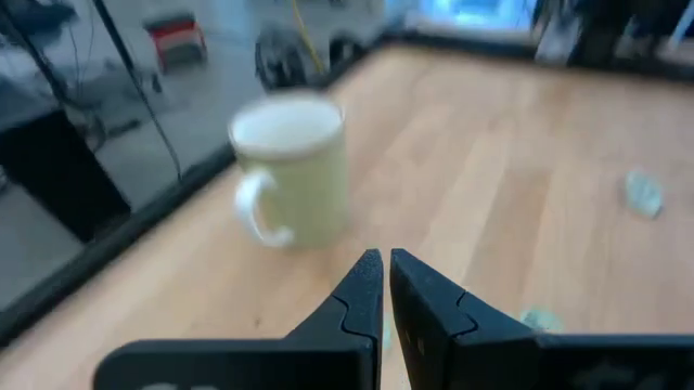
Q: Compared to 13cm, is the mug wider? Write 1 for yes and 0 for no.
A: 0
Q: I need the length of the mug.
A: 14.5cm
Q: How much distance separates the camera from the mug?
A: 30.8cm
